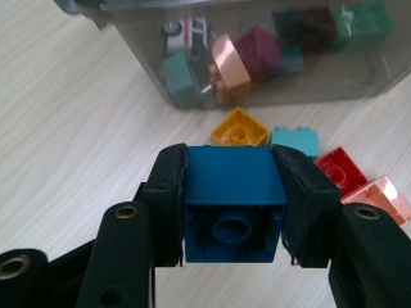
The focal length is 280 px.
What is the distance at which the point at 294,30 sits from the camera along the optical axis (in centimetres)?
14.5

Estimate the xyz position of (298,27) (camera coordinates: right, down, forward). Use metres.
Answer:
(0.048, -0.065, 0.142)

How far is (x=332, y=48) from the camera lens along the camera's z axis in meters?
0.160

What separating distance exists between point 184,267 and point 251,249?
0.387 feet

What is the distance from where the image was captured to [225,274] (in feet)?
0.650

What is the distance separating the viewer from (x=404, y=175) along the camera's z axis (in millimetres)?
209

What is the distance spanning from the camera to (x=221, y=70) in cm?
18.1

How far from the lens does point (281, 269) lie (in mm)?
195

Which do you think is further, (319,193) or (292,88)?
(292,88)

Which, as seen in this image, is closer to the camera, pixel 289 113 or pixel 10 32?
pixel 289 113

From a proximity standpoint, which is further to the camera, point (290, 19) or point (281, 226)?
point (290, 19)

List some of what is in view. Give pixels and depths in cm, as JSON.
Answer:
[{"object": "teal brick", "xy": [297, 139], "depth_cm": 19.4}, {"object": "toy car", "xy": [187, 31], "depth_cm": 14.4}, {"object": "red brick", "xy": [339, 168], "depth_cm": 19.4}, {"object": "blue brick", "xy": [232, 195], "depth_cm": 8.8}, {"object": "pink brick", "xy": [383, 197], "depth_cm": 18.5}, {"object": "yellow brick", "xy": [240, 129], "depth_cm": 21.4}]

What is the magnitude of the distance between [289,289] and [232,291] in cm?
4.0

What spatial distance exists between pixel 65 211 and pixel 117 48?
0.540 feet

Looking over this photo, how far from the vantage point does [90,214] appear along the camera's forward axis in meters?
0.223

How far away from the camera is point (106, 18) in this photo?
4.91 inches

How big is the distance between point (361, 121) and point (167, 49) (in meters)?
0.167

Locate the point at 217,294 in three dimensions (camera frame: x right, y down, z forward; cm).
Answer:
(0.9, 9.8, 19.4)
